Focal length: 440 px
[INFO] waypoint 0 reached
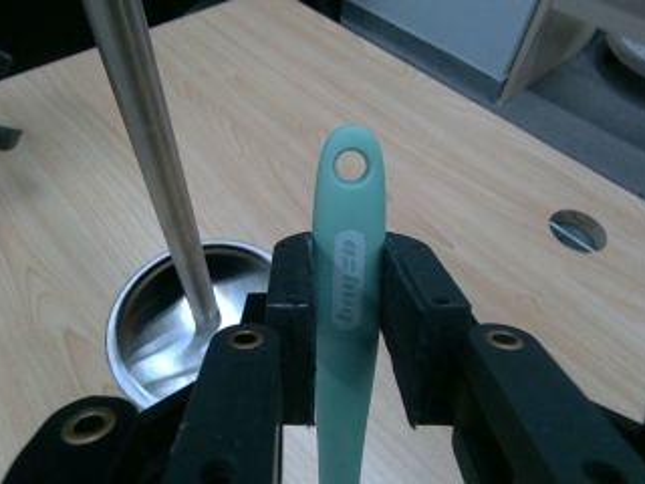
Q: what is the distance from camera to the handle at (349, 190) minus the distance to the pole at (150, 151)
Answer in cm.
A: -8.8 cm.
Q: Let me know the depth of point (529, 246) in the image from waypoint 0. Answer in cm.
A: 38.4 cm.
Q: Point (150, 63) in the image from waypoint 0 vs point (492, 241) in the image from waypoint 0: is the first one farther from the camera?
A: No.
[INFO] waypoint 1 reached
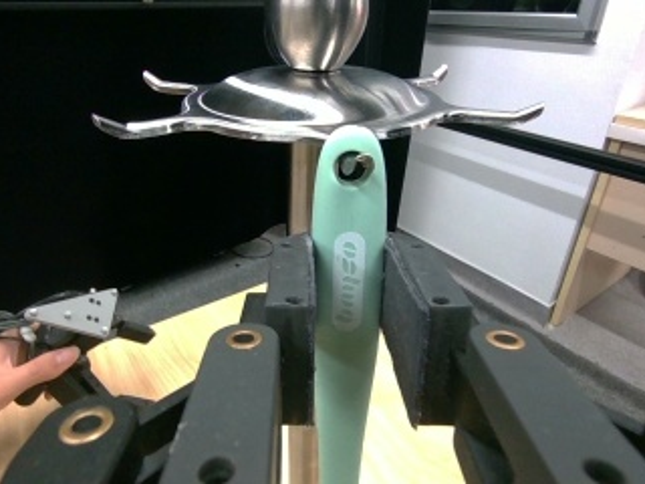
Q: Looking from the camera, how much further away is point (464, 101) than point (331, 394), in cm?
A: 146.6 cm.
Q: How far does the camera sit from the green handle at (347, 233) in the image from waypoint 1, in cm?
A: 9.7 cm.
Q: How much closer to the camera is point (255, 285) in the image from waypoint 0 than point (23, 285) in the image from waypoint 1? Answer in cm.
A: 102.7 cm.
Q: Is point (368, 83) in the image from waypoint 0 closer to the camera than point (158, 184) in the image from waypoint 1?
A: Yes.
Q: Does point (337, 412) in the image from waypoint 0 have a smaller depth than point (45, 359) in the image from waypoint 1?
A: Yes.
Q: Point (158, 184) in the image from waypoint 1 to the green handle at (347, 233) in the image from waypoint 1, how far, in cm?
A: 155.5 cm.
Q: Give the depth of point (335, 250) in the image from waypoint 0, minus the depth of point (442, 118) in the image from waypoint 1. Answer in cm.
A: -2.7 cm.
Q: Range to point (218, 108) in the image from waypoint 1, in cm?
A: 12.6 cm.
